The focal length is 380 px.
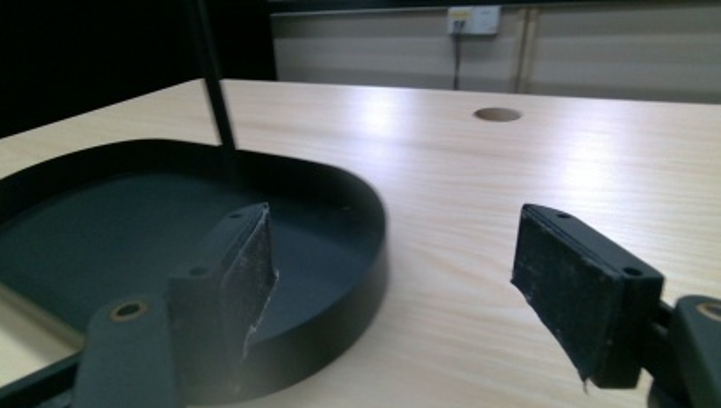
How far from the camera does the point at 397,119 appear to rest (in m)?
0.419

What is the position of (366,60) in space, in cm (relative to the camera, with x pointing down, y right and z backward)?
(-58.9, 2.5, -154.9)

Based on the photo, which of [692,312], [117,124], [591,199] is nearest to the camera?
[692,312]

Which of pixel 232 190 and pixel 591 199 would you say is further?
pixel 232 190

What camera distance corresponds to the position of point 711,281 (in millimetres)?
185

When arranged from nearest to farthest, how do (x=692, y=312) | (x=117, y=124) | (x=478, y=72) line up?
(x=692, y=312) < (x=117, y=124) < (x=478, y=72)

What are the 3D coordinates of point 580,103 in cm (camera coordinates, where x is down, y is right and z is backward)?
(-11.0, 24.2, -41.4)

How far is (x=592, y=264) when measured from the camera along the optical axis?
70 millimetres

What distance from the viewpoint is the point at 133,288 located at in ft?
0.662

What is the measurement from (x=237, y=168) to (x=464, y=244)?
16.5 cm

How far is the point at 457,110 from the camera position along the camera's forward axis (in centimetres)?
43.0

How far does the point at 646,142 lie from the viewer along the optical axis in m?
0.323

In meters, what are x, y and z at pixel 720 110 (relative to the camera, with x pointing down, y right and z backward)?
(-0.091, 0.351, -0.368)

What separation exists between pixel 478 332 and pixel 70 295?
0.687ft

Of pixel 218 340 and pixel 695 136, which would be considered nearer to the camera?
pixel 218 340

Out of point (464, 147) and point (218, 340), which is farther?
point (464, 147)

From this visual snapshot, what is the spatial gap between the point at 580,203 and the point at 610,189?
0.103ft

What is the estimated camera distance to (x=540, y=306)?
8.9 cm

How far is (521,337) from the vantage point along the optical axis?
162mm

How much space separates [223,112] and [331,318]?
0.568ft

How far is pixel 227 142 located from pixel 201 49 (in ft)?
0.199

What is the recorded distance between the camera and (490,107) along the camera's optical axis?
1.404 ft

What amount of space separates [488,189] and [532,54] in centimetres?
120.8
